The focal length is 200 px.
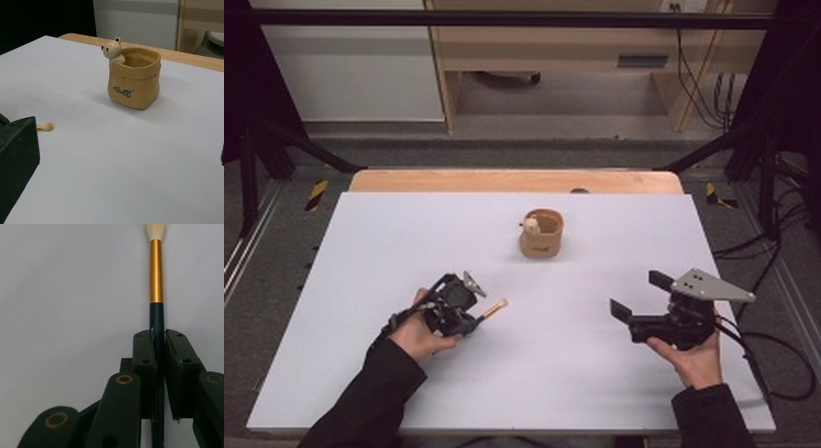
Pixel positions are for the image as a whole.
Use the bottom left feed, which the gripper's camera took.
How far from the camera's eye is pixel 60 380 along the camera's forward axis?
11.5 cm

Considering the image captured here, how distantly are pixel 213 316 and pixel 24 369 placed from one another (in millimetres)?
108

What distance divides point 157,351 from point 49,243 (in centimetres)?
9.0

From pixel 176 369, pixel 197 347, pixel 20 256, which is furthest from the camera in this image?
pixel 20 256

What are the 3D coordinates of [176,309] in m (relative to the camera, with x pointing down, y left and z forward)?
(-0.015, -0.036, 0.109)

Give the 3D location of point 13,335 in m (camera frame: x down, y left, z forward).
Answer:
(0.000, 0.055, 0.122)

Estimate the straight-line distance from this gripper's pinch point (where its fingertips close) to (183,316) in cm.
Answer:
2.4

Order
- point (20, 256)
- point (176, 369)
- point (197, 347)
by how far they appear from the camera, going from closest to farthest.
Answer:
1. point (176, 369)
2. point (197, 347)
3. point (20, 256)

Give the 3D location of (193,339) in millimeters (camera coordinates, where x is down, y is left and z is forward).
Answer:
(2, -44, 106)

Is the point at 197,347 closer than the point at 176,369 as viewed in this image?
No

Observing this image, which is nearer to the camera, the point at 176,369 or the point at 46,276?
the point at 176,369

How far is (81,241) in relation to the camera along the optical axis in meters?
0.121

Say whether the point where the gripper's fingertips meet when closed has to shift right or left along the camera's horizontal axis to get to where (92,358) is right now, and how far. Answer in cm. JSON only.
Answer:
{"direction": "left", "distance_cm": 3.5}

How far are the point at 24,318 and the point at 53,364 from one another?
3.1 centimetres

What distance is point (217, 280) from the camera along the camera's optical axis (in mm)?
106

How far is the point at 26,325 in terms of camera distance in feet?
0.398

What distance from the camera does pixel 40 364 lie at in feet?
0.387

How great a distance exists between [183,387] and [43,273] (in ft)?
0.326

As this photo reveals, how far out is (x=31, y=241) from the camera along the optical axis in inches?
4.95

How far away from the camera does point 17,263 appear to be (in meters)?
0.126

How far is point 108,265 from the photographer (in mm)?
117

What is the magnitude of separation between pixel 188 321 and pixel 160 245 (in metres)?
0.046

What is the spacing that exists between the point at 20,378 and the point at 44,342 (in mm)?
24

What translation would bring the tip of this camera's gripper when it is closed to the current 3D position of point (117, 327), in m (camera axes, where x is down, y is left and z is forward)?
(-0.012, 0.020, 0.002)

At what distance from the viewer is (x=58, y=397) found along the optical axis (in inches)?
4.52

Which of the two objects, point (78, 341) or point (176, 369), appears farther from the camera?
point (78, 341)

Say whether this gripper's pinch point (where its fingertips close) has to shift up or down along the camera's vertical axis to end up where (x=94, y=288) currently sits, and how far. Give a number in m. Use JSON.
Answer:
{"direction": "up", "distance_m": 0.034}
